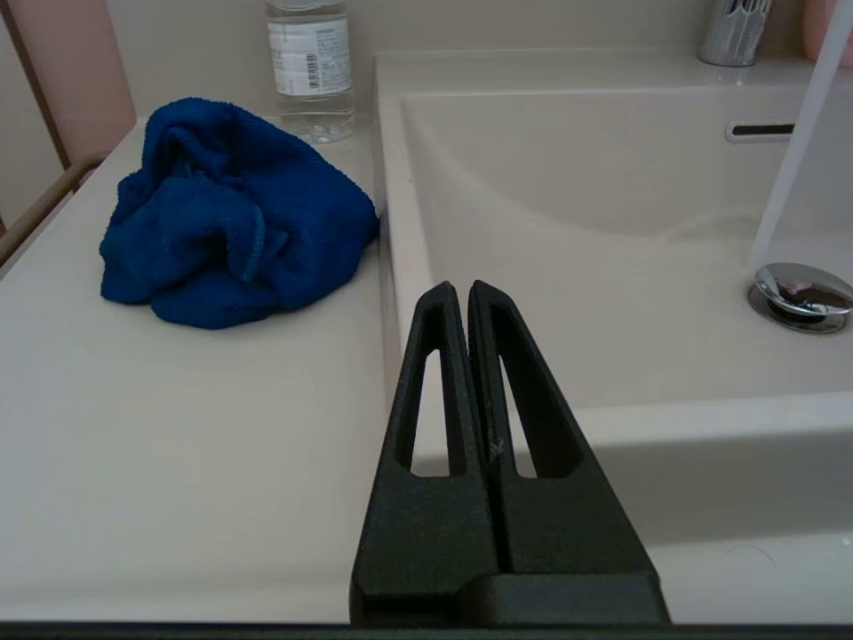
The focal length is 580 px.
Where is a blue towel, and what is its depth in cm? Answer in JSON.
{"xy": [234, 217], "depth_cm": 25.9}
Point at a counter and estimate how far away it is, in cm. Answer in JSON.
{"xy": [64, 428], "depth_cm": 25.0}
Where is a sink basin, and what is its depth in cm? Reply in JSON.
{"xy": [642, 339], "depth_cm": 39.2}
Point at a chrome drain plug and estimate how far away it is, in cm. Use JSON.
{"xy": [805, 291], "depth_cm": 42.5}
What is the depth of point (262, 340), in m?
0.29
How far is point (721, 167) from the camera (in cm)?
47.3
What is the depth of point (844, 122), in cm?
46.5
